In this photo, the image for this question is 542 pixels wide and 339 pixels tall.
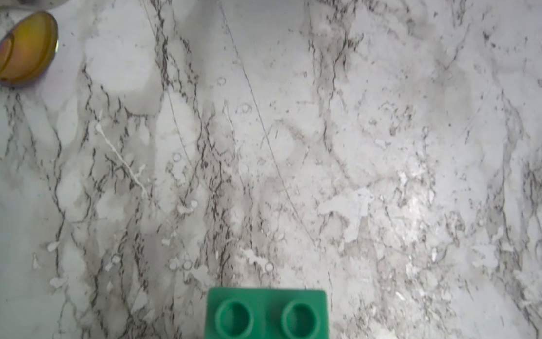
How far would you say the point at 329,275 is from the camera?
0.615 ft

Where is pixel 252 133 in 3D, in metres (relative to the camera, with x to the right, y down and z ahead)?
(-0.011, -0.020, 0.197)

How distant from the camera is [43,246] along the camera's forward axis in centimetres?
17.3

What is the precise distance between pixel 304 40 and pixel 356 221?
11.2cm

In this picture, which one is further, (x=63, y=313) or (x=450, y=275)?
(x=450, y=275)

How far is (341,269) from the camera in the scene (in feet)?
0.620

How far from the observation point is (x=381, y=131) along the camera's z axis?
20.7 centimetres

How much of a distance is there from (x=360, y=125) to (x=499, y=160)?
0.297ft

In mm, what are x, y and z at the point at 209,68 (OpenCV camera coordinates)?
(-38, -59, 202)

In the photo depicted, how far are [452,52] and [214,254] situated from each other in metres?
0.196

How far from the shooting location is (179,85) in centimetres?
19.7

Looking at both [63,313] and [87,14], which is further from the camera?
[87,14]

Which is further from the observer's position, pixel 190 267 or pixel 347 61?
pixel 347 61

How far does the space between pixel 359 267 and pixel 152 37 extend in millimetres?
180

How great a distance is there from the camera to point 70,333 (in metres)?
0.167

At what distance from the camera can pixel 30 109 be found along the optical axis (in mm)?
185

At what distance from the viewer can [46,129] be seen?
0.603 feet

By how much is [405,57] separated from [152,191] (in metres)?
0.178

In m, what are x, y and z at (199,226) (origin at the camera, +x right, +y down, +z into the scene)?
(-0.041, 0.030, 0.184)

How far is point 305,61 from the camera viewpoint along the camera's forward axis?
8.26 inches

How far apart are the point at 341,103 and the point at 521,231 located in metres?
0.131
